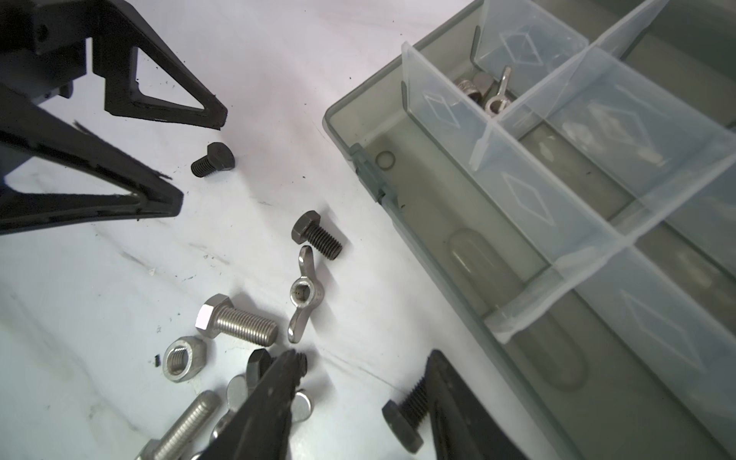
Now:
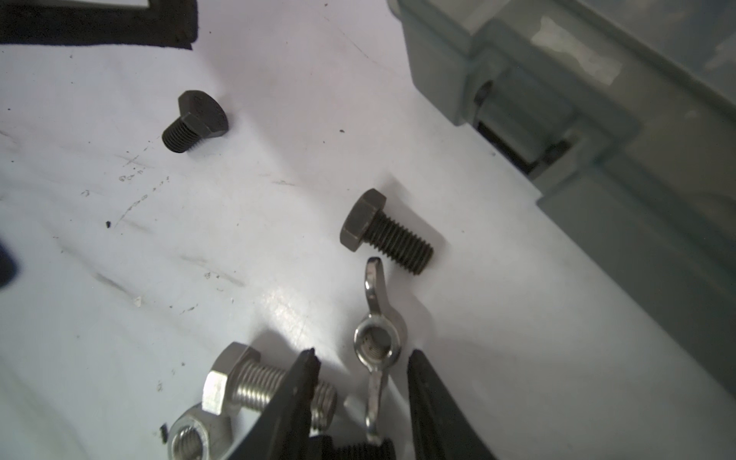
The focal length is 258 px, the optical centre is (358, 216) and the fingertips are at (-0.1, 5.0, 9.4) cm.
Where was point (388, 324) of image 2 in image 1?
[310, 282]
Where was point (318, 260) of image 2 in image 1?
[278, 250]
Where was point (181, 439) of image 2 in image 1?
[173, 354]
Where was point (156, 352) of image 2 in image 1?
[159, 306]
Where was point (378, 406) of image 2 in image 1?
[295, 325]
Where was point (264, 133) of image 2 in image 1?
[257, 172]
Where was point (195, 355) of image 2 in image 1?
[188, 308]
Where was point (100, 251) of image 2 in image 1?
[128, 236]
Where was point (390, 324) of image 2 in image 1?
[311, 282]
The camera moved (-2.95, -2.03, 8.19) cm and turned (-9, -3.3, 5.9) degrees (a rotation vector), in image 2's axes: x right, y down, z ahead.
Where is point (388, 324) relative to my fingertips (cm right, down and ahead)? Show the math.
In image 1: (310, 282)
Lens distortion: small
With the camera's turn undone = (310, 282) rotated by (9, 3.3, -5.9) degrees = (331, 243)
Disparity in y = 243 - 324 = -81 px
Pixels from centre = 243 - 216 = 27 px
Depth = (focal length × move down - pixels from centre × move ahead) / disparity = (258 × (-2.03) - 27 × 8.19) / (-81) = (-523.74 - 221.13) / (-81) = -744.87 / (-81) = 9.2 cm
Right of the camera ≈ 1.1 cm
Down from the camera ≈ 3.6 cm
From the fingertips = (right, down, depth) - fingertips = (1.1, 3.6, 9.2) - (-0.1, 5.0, 9.4) = (1.2, -1.4, -0.2) cm
Between the fingers? maybe
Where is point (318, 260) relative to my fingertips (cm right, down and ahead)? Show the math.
In image 1: (278, 250)
Lens distortion: small
With the camera's turn undone = (278, 250) rotated by (9, 3.3, -5.9) degrees = (296, 216)
Disparity in y = 216 - 260 = -44 px
Pixels from centre = 216 - 216 = 0 px
Depth = (focal length × move down - pixels from centre × move ahead) / disparity = (258 × (-2.03) - 0 × 8.19) / (-44) = (-523.74 - 0) / (-44) = -523.74 / (-44) = 11.9 cm
Right of the camera = (x - centre x) × depth / focal length = (318 - 358) × 11.9 / 258 = -1.8 cm
Down from the camera = (y - centre y) × depth / focal length = (260 - 216) × 11.9 / 258 = 2.0 cm
From the fingertips = (right, down, depth) - fingertips = (-1.8, 2.0, 11.9) - (-0.1, 5.0, 9.4) = (-1.7, -3.0, 2.5) cm
Between the fingers? no
